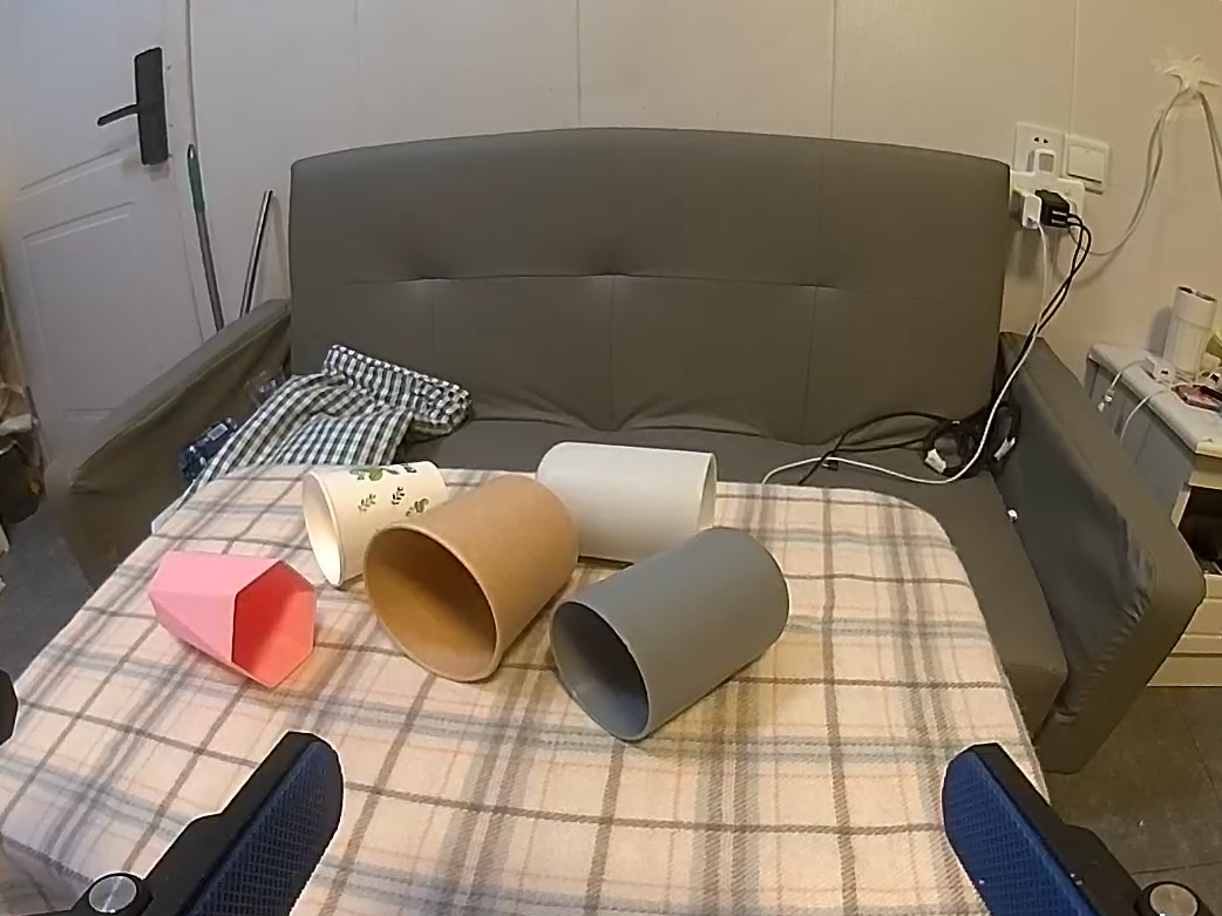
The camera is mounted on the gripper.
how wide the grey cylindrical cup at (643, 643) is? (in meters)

About 0.066 m.

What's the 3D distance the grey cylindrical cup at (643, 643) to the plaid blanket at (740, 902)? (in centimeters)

About 11.3 cm.

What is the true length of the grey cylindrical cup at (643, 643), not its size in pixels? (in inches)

About 4.6 in.

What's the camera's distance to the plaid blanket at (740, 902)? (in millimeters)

About 254 mm.

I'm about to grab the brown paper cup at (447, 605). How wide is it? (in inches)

About 3.0 in.

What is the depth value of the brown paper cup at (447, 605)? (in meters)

About 0.394 m.

